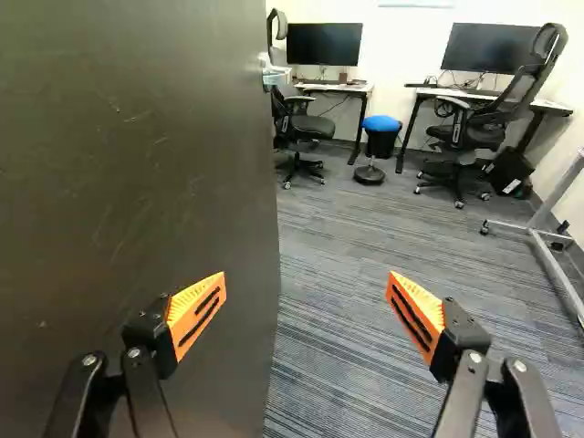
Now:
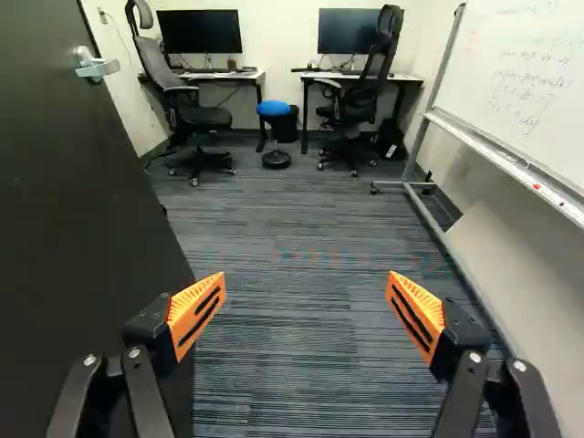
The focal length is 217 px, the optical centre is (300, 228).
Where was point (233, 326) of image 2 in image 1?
[310, 346]
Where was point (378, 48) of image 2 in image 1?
[527, 70]
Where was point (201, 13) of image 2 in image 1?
[327, 26]
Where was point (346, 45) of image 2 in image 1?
[477, 62]
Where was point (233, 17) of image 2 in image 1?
[356, 31]
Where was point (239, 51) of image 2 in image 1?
[354, 64]
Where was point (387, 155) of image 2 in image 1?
[505, 190]
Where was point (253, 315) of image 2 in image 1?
[331, 341]
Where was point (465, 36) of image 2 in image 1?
out of view
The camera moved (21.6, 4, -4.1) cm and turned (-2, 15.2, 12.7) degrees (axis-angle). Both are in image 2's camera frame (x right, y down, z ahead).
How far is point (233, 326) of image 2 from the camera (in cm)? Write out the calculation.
Match in image 1: (310, 346)
Lens distortion: small
With the camera's turn undone = (310, 346) rotated by (2, -15.2, -12.7) degrees = (277, 339)
Parallax in x = 277 - 233 = 44 px
Pixels from centre = 277 - 300 = -23 px
Depth = (focal length * move right - pixels from centre * move ahead) / parallax = (217 * 21.6 - (-23) * (-4.1)) / 44 = (4687.2 - 94.3) / 44 = 4592.9 / 44 = 104.4 cm
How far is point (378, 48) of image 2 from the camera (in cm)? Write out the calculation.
Match in image 1: (527, 70)
Lens distortion: too large to triangulate
Depth by eye: about 157.7 cm
